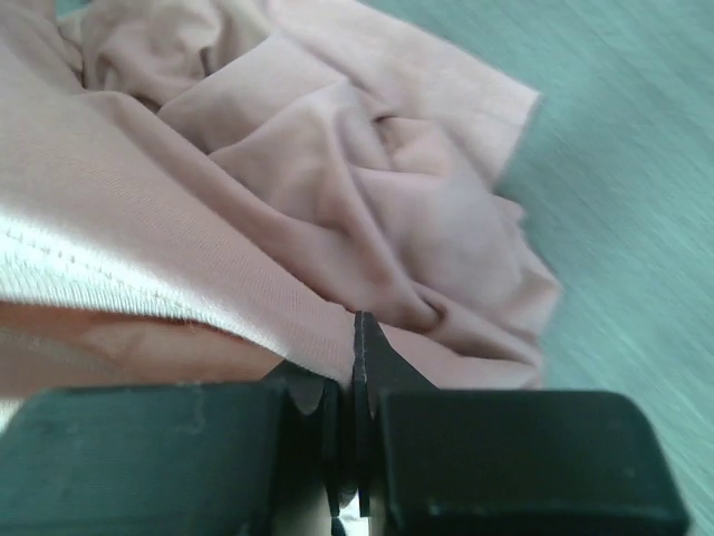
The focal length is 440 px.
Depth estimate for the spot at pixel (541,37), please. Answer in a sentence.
The camera is 7.9 inches from the spot at pixel (541,37).
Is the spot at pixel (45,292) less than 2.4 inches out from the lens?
No
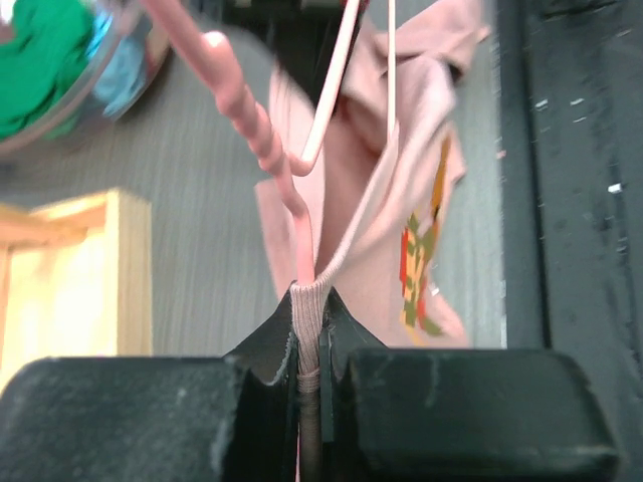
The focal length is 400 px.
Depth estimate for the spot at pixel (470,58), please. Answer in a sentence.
The camera is 14.9 inches from the spot at pixel (470,58).
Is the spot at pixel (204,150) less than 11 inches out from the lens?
No
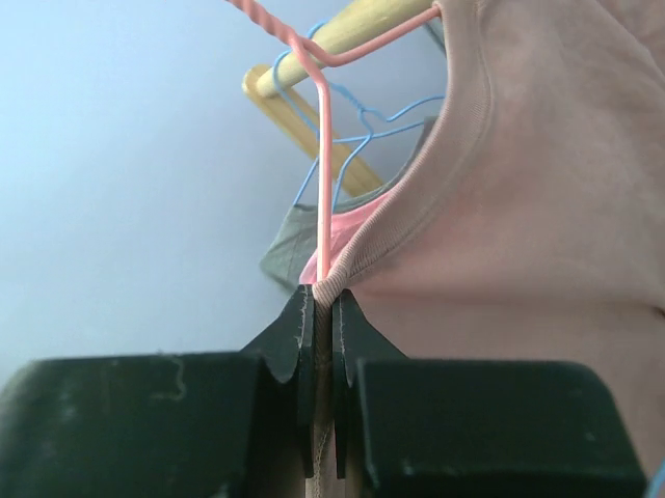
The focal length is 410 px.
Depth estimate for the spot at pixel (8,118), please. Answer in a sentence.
The camera is 21.3 inches from the spot at pixel (8,118).
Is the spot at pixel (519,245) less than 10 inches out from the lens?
Yes
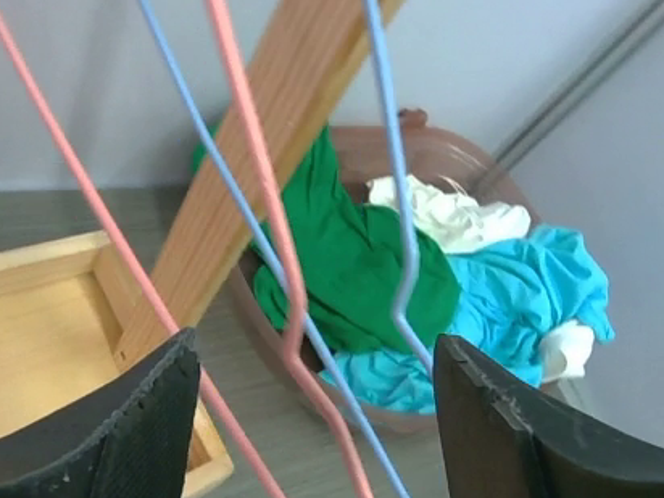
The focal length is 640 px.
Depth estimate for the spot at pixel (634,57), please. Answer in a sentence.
The camera is 30.7 inches from the spot at pixel (634,57).
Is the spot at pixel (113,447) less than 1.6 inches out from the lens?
No
